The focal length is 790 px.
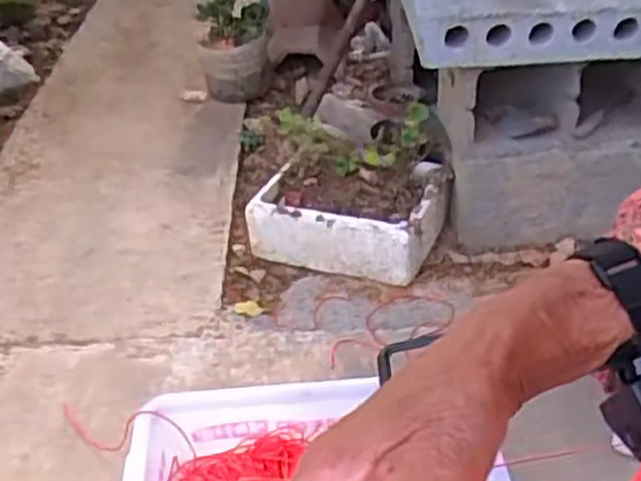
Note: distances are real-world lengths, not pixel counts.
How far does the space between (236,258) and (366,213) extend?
10.30 inches

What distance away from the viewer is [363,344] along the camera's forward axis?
1223 mm

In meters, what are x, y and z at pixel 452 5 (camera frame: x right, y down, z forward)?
(0.202, -0.358, 1.202)

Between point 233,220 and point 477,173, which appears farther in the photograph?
point 233,220

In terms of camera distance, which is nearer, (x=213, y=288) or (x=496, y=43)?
(x=496, y=43)

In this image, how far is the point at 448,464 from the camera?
0.913 feet

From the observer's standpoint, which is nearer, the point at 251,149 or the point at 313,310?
the point at 313,310

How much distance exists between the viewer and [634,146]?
1337 millimetres

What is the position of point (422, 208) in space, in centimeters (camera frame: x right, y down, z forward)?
(17.6, -5.4, 135.7)

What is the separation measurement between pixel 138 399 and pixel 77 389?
0.092 m

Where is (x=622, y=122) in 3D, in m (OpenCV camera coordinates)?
(0.504, -0.197, 1.318)

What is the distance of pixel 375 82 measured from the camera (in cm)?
202.5

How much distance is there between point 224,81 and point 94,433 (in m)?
1.062

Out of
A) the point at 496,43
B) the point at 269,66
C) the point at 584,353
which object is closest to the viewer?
the point at 584,353

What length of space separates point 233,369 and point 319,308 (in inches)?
7.90

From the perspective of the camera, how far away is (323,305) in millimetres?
1325

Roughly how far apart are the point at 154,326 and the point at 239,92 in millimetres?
839

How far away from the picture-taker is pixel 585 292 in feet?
1.125

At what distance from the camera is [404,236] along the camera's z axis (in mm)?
1297

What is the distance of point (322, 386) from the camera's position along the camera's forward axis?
1010 millimetres

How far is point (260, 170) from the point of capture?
67.16 inches

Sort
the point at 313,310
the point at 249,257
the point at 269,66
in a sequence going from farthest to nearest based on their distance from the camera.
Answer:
1. the point at 269,66
2. the point at 249,257
3. the point at 313,310

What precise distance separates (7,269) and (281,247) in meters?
0.504
